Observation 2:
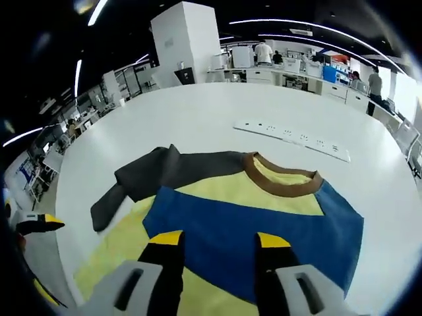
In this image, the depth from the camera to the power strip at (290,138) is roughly 278 mm.
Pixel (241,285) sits 106 mm from the camera.
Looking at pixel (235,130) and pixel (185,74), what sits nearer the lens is pixel (235,130).
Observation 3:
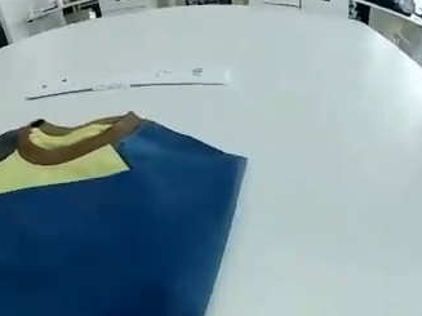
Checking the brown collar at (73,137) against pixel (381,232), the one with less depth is pixel (381,232).
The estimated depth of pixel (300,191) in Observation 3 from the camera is 184 mm.
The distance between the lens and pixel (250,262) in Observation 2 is 124 mm.
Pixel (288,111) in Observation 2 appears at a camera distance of 387 mm.
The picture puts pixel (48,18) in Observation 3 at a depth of 2167 mm.
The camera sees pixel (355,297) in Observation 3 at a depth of 124 mm.
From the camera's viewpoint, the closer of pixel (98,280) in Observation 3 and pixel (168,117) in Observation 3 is pixel (98,280) in Observation 3.
